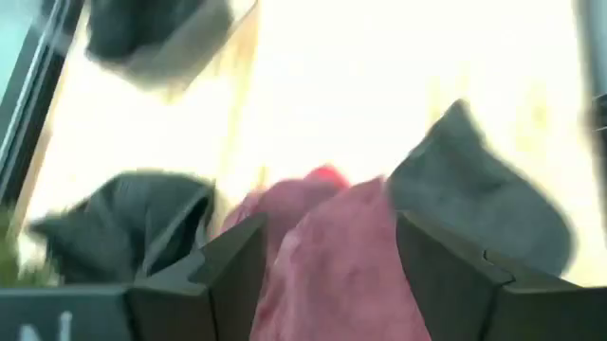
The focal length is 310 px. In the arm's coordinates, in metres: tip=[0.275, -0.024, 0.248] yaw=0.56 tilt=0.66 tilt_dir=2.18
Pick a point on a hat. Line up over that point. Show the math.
Hat: pixel (322, 256)
Going straight down, the gripper lands at: (326, 252)
Offset right in the image ≈ -0.003 m
Offset up in the image ≈ -0.003 m
Image right, in the arm's axes = (cos(yaw), sin(yaw)) = (cos(0.56), sin(0.56)) = (0.847, 0.531)
Image up, in the arm's axes = (-sin(yaw), cos(yaw)) = (-0.531, 0.847)
Move = offset right · image right + offset up · image up = -0.003 · (0.847, 0.531) + (-0.003) · (-0.531, 0.847) = (-0.001, -0.004) m
Goal = tip + move = (0.275, -0.024) + (-0.001, -0.004) = (0.274, -0.028) m
Length of the move = √((-0.001)² + (-0.004)²) = 0.004 m
Already lined up (within 0.02 m)? 0.004 < 0.02, so yes
